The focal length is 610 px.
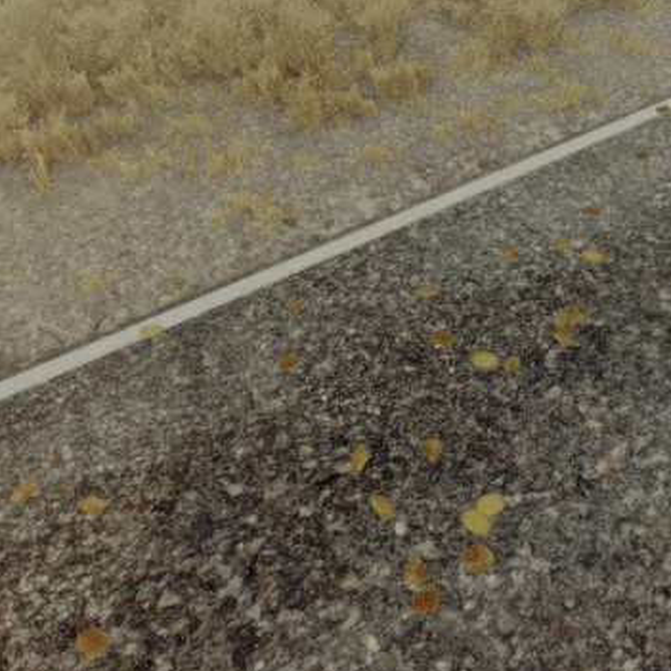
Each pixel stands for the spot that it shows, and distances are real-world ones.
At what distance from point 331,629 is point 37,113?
244 inches

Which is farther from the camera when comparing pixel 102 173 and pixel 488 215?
pixel 102 173

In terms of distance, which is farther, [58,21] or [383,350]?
[58,21]

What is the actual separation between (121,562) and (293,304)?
71.5 inches

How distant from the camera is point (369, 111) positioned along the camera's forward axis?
593cm

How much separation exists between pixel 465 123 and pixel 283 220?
6.71ft

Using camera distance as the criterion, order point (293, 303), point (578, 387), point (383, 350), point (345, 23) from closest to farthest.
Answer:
1. point (578, 387)
2. point (383, 350)
3. point (293, 303)
4. point (345, 23)

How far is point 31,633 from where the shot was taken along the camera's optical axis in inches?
124

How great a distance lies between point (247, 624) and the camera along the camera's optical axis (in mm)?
2979

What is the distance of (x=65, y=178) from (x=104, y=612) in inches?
160

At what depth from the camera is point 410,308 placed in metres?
4.09

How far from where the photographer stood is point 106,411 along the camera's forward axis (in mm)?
3930

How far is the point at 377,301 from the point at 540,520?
5.91 feet

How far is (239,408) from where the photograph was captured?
149 inches

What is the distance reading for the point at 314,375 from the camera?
12.6 feet

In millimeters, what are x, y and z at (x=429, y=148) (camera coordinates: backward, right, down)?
(-5543, 896, -1760)

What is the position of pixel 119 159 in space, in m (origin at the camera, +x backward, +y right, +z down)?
(-5.95, -1.95, -1.66)

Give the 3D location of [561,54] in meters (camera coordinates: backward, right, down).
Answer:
(-6.37, 2.53, -3.16)

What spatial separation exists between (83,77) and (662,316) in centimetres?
593

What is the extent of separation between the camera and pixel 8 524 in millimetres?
3535

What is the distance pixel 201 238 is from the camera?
16.8ft

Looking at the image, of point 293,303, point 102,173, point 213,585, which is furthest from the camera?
point 102,173

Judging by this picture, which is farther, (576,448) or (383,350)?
(383,350)
